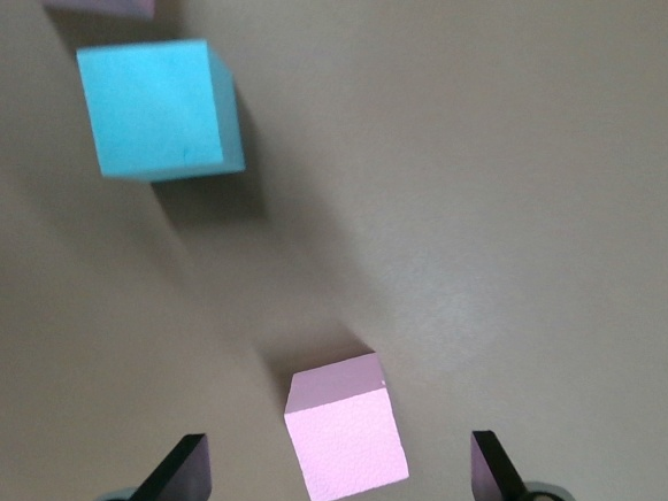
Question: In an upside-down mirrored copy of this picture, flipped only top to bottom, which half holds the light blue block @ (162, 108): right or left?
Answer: left

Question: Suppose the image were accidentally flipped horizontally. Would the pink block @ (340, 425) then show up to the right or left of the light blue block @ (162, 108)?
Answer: left

